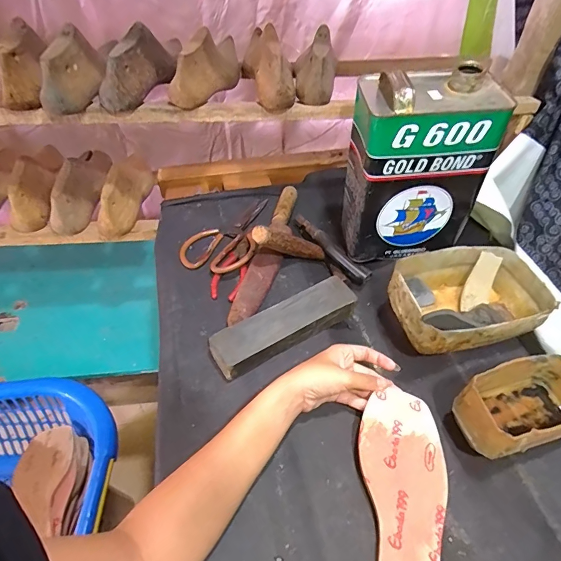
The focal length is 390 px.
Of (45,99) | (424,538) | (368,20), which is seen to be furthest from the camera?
(368,20)

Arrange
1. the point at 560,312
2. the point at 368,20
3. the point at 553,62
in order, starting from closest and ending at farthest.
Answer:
the point at 553,62
the point at 560,312
the point at 368,20

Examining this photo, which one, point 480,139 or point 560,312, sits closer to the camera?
point 480,139

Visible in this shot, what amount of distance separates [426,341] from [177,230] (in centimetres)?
41.8

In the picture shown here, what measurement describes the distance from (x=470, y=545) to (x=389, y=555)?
0.344ft

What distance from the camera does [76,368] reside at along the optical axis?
2.467 ft

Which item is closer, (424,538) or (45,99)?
(424,538)

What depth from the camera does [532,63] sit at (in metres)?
0.616

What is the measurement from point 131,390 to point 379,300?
828 mm

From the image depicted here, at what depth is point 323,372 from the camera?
0.407 m

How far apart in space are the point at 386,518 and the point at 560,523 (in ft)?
0.561

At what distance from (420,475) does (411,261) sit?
25.6 cm

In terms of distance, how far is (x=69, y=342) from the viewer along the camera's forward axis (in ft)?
2.656

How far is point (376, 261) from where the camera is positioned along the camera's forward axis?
60.4 cm

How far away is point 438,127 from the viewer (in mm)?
442

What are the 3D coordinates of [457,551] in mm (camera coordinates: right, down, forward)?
(175, 268, 389)

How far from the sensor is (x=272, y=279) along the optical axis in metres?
0.566

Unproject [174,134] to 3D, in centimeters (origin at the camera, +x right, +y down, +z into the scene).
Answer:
(-26.9, -37.3, 100.3)

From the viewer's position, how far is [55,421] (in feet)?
2.491

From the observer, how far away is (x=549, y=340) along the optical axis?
62.3 cm

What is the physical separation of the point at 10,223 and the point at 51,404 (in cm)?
34.1

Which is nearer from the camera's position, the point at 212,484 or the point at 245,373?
the point at 212,484

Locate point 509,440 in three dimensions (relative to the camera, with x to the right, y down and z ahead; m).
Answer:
(0.218, 0.152, 0.374)
